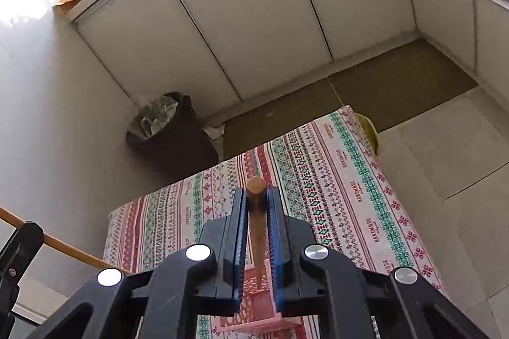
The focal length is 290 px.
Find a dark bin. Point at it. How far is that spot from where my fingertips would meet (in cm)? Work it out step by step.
Where the fingertips would meet: pixel (259, 206), depth: about 12.9 cm
Dark bin: pixel (181, 150), depth: about 97.4 cm
Forward = object depth - fingertip depth = 97.4 - 12.9 = 84.5 cm
Right of the fingertips: about -26.4 cm
Down from the fingertips: about 4.2 cm
Straight-line distance = sqrt(forward^2 + right^2 + down^2) = sqrt(84.5^2 + (-26.4)^2 + 4.2^2) = 88.6 cm
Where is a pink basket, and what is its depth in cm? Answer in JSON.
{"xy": [248, 316], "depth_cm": 32.5}
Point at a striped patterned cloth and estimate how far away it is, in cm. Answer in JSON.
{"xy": [147, 230], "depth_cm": 54.9}
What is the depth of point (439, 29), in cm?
84.0
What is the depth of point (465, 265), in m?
0.474
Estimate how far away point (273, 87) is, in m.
1.150
